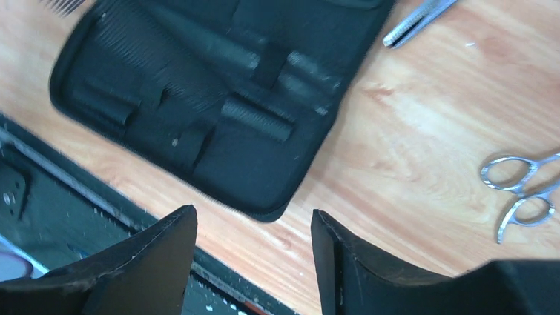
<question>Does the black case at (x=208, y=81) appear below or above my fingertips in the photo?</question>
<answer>Above.</answer>
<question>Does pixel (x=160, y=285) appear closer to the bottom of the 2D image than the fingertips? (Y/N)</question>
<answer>Y.</answer>
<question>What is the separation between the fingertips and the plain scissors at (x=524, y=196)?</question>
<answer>About 19.6cm.</answer>
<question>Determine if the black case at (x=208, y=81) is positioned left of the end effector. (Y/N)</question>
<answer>Y.</answer>
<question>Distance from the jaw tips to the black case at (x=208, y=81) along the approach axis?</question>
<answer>About 13.3cm.</answer>
